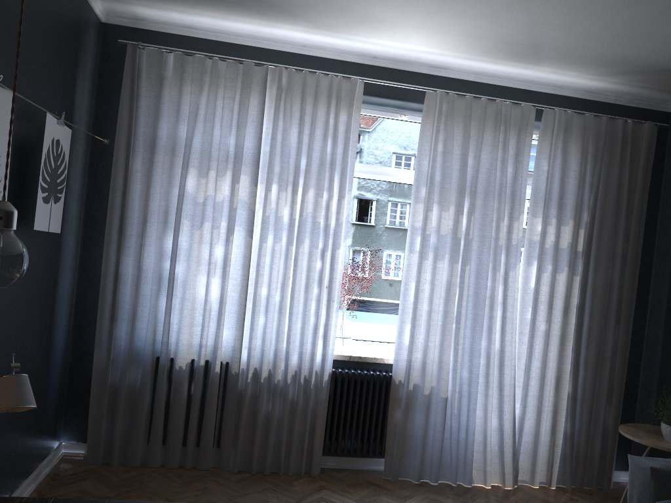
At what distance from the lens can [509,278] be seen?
4174 millimetres

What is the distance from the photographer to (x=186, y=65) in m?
3.88

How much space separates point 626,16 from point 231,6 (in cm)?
225

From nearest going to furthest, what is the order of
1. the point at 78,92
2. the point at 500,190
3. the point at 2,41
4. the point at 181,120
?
the point at 2,41
the point at 78,92
the point at 181,120
the point at 500,190

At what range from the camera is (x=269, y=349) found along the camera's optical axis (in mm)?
3968

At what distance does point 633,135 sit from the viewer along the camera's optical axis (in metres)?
4.36

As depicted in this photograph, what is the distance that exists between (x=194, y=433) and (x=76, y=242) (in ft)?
4.94

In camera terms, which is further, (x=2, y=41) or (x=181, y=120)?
(x=181, y=120)

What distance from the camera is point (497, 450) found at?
4.24 m

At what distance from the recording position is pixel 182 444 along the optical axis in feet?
13.0

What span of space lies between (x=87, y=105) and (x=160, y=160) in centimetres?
58

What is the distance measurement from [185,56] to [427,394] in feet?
9.36

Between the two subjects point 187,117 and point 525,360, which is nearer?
point 187,117

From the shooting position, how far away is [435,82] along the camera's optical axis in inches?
169

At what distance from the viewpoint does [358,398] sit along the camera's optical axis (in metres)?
4.11

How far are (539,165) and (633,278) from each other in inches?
44.1

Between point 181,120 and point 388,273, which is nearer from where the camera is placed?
point 181,120

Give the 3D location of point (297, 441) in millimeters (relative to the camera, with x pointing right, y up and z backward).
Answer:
(-261, -1255, -4028)

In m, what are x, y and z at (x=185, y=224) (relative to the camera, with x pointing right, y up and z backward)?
(-1.01, 0.24, -3.91)

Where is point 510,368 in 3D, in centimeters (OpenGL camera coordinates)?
(127, -78, -420)

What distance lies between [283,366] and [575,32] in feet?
9.14

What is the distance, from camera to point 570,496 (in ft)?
13.7

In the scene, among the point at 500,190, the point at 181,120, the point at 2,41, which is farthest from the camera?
the point at 500,190
